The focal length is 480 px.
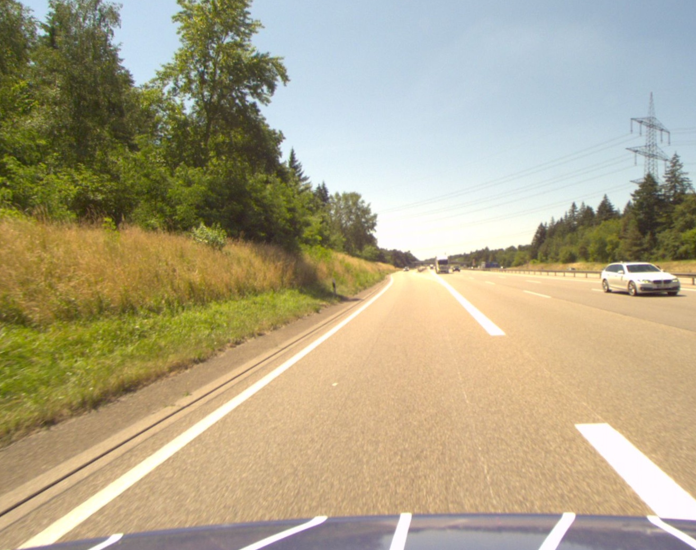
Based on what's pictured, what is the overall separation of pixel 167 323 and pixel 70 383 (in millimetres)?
4116

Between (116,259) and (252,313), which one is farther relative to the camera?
(252,313)

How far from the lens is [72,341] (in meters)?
7.96

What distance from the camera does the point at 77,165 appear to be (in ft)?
89.2

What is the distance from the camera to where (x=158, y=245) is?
1500 cm

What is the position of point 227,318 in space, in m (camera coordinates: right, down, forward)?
(-2.92, 1.10, 12.63)

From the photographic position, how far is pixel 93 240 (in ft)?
41.4

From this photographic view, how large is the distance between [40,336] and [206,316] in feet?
15.3

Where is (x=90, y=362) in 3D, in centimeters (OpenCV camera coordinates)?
(-366, 126, 754)

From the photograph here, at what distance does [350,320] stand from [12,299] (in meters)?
8.96

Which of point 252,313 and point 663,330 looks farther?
point 252,313

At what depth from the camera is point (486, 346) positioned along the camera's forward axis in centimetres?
946

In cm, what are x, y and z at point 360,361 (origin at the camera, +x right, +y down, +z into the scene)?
(29, 153, 860)

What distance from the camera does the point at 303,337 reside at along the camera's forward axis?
12.0 metres

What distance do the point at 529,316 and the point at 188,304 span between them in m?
9.75

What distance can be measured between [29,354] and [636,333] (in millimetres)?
11266

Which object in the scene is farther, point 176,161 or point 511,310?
point 176,161

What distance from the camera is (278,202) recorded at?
31690 millimetres

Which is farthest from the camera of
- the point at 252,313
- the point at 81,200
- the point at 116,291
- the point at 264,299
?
the point at 81,200

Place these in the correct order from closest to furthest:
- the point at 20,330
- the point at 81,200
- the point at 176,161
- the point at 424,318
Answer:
1. the point at 20,330
2. the point at 424,318
3. the point at 81,200
4. the point at 176,161

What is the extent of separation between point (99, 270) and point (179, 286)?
7.62 ft

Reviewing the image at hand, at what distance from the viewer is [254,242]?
28409 mm

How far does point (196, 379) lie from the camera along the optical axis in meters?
7.68
